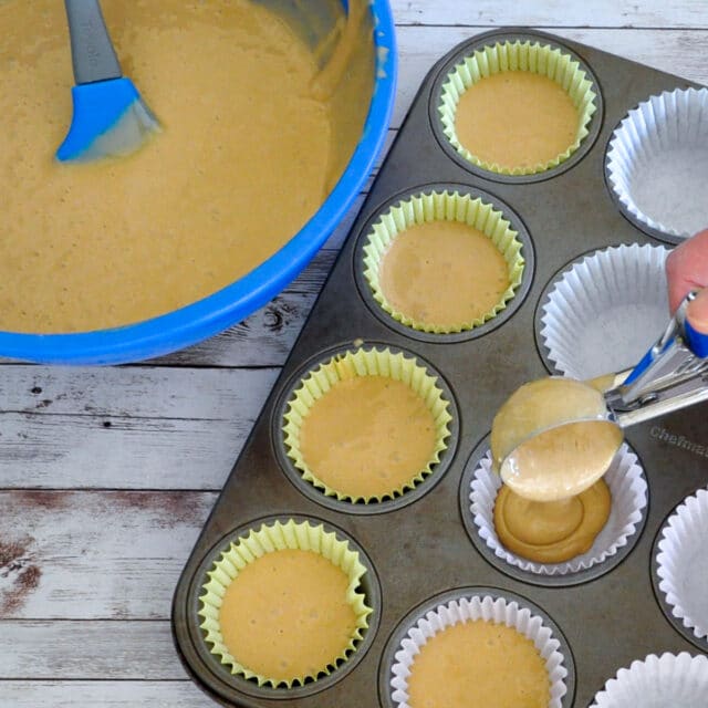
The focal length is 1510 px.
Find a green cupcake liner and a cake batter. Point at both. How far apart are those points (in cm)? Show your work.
Green cupcake liner: pixel (269, 545), depth ~ 56.1 cm
Cake batter: pixel (479, 669), depth ~ 54.5 cm
Gap in the image plane ~ 8.8 cm
Depth gap = 56.1 - 54.5 = 1.6 cm
Distance = sqrt(gap in the image plane**2 + depth gap**2) = sqrt(8.8**2 + 1.6**2) = 8.9 cm
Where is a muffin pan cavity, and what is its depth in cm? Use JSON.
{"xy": [253, 551], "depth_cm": 55.9}
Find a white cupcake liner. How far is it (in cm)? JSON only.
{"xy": [486, 614], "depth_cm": 54.7}
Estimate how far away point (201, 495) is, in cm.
60.1
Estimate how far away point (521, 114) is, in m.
0.634
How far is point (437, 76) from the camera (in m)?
0.628
